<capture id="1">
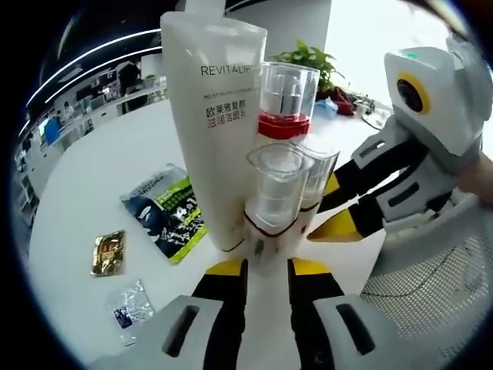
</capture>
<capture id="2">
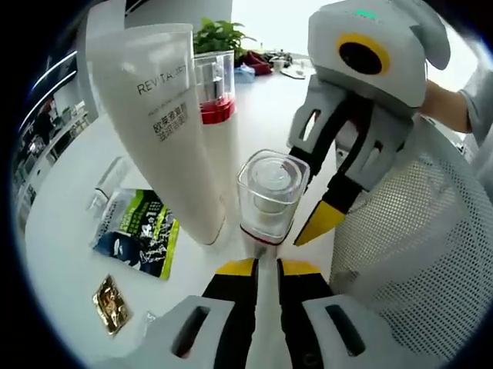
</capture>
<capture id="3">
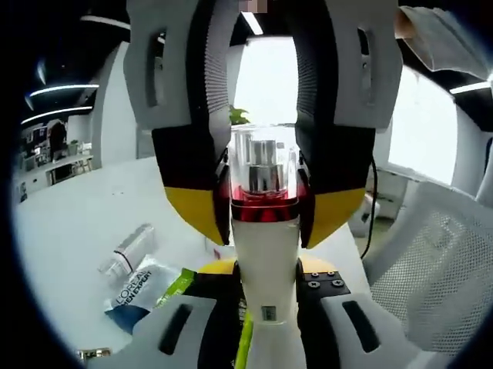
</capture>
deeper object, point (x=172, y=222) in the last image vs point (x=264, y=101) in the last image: point (x=264, y=101) in the last image
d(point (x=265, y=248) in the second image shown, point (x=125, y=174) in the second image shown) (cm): 29.4
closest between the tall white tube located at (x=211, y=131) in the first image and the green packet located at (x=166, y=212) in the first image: tall white tube
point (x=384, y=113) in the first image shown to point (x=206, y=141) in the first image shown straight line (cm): 168.4
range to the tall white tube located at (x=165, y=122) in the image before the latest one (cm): 5.4
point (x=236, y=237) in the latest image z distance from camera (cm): 8.9
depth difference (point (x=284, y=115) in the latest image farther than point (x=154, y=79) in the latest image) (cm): 209.1
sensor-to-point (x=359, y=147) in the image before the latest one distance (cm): 9.6
